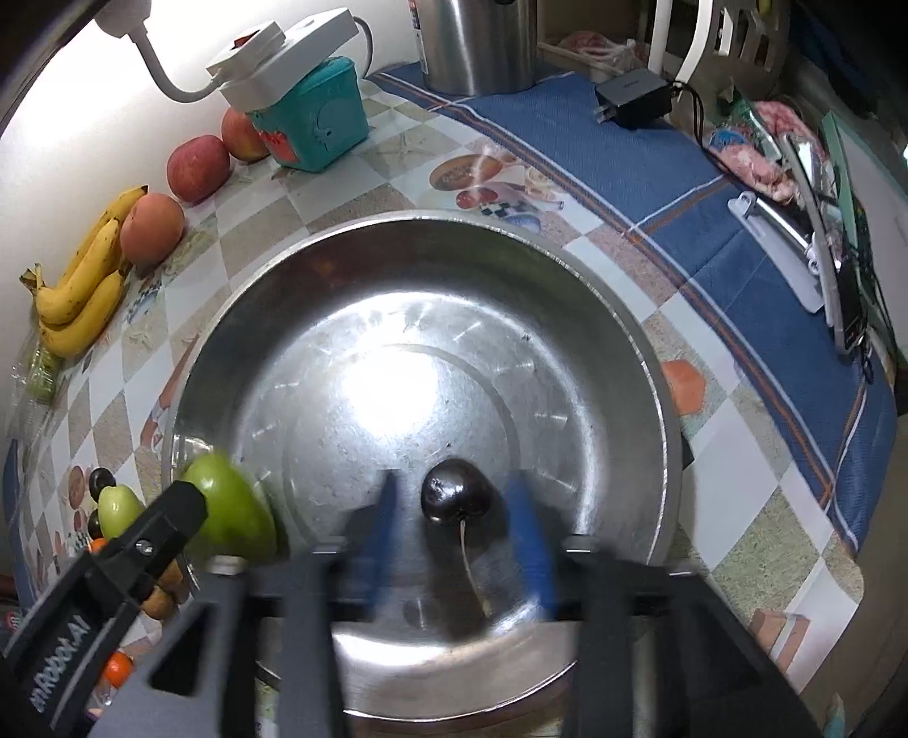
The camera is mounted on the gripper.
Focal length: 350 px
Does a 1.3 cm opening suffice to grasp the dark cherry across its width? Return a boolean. false
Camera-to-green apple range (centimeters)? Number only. 11.4
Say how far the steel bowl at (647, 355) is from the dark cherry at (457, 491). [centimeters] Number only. 9.0
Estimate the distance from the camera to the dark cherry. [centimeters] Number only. 12.2
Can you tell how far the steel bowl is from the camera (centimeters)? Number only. 12.0
